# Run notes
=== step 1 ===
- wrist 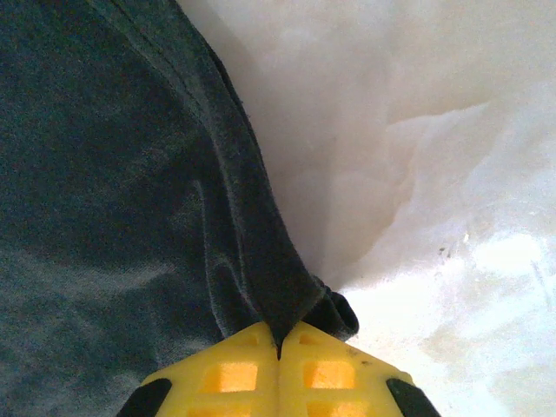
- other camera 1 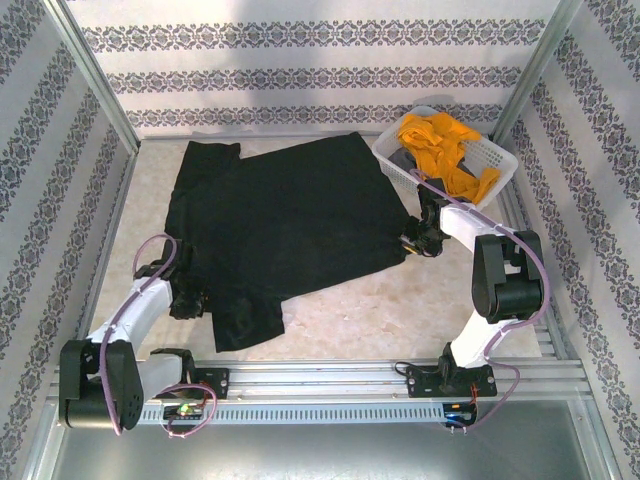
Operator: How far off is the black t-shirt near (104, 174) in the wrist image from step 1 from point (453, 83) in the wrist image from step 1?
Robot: 103 mm
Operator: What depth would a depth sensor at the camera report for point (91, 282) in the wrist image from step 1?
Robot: 123 mm
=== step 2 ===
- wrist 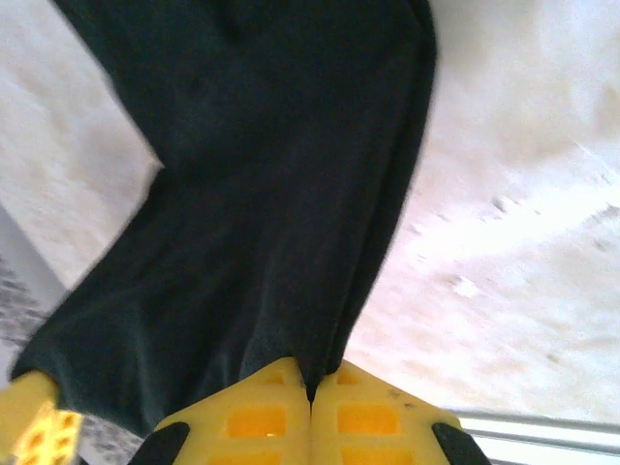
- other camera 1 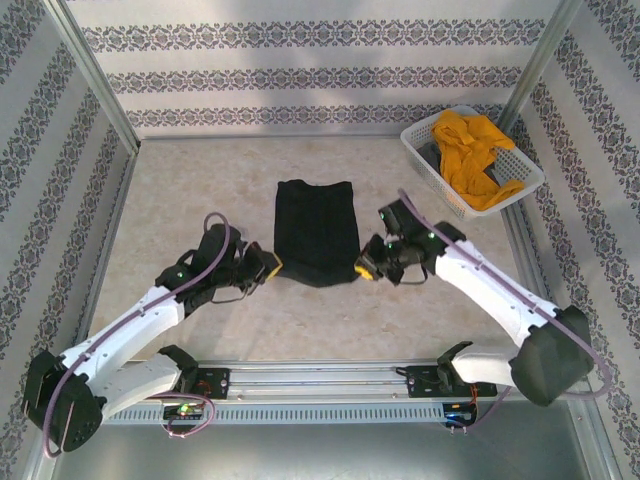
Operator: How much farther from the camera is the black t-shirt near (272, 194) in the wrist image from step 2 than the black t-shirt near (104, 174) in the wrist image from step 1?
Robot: 125 mm
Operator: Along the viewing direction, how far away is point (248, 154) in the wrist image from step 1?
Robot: 93 mm
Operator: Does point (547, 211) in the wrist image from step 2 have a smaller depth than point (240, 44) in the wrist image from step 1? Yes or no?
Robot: no
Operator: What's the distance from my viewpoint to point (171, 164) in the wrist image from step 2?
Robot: 289 mm
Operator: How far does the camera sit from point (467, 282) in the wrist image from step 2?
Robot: 216 mm
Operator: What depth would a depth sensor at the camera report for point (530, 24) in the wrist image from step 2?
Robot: 145 mm
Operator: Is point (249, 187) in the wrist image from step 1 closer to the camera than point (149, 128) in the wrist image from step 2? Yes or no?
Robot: yes
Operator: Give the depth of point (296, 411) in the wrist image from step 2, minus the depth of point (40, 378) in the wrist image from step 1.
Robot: -82 mm
